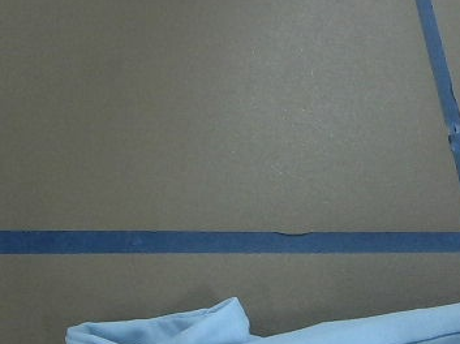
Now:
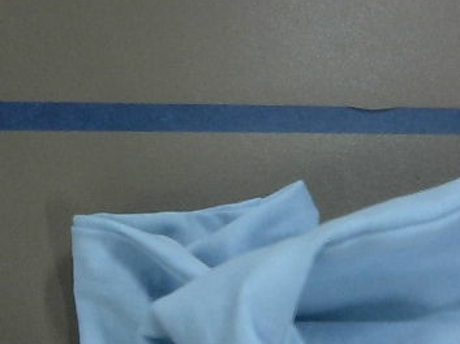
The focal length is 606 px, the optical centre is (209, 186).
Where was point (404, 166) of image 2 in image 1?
[316, 278]
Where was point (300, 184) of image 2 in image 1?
[235, 300]
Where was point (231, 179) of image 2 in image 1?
[185, 290]
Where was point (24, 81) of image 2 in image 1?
[26, 213]
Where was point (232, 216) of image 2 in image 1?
[185, 324]
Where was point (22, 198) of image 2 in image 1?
[25, 308]
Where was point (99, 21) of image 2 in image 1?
[85, 164]
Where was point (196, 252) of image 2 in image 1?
out of view
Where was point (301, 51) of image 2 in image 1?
[240, 187]
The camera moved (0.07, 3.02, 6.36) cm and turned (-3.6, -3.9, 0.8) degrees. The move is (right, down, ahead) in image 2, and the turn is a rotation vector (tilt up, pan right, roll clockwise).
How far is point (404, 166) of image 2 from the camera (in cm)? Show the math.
In image 1: (316, 278)
Lens distortion: small
With the camera's turn undone = (316, 278) rotated by (3.6, 3.9, -0.8) degrees = (359, 239)
Shift in y = 239 - 166 = 73 px
Pixels from centre = 239 - 186 = 53 px
Depth = (focal length · move down - pixels from centre · move ahead) / shift = (606 · 3.02 - 53 · 6.36) / 73 = (1830.12 - 337.08) / 73 = 1493.04 / 73 = 20.5 cm
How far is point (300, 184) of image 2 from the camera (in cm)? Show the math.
In image 1: (235, 300)
Lens distortion: small
With the camera's turn undone = (235, 300) rotated by (3.6, 3.9, -0.8) degrees = (277, 261)
Shift in y = 261 - 184 = 77 px
Pixels from centre = 261 - 186 = 75 px
Depth = (focal length · move down - pixels from centre · move ahead) / shift = (606 · 3.02 - 75 · 6.36) / 77 = (1830.12 - 477) / 77 = 1353.12 / 77 = 17.6 cm
